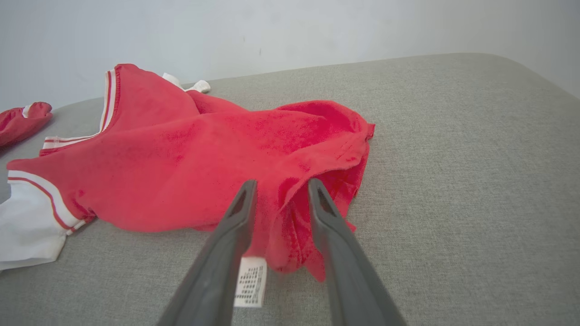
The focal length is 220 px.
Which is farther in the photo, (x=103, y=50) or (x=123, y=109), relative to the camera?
(x=103, y=50)

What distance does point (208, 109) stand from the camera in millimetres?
297

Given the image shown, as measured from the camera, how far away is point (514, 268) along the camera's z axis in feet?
0.445

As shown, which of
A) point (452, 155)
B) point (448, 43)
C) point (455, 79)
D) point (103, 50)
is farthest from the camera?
point (103, 50)

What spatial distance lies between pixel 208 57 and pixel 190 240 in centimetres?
56.2

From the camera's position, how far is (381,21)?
48.4 cm

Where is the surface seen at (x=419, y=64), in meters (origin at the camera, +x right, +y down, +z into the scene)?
(0.207, -0.190, 0.352)

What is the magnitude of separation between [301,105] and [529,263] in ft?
0.721

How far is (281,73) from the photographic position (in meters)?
0.409

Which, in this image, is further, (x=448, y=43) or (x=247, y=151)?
(x=448, y=43)

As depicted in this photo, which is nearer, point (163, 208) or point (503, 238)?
point (503, 238)

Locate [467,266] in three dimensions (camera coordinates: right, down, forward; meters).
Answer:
(0.117, 0.056, 0.143)

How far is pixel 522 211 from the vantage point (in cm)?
15.7

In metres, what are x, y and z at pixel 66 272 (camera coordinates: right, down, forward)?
(-0.201, 0.082, 0.188)

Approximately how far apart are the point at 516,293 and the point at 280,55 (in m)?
0.603

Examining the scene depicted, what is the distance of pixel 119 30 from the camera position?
0.552 m

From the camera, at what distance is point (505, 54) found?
48.8 centimetres

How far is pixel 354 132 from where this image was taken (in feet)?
0.707

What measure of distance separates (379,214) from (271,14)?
21.16 inches

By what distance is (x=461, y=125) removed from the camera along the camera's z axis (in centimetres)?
22.6

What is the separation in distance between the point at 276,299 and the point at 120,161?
20.7 centimetres

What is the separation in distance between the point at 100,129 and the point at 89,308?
263 millimetres

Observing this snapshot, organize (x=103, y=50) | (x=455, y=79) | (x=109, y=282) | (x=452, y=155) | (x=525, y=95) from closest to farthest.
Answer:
(x=109, y=282) < (x=452, y=155) < (x=525, y=95) < (x=455, y=79) < (x=103, y=50)
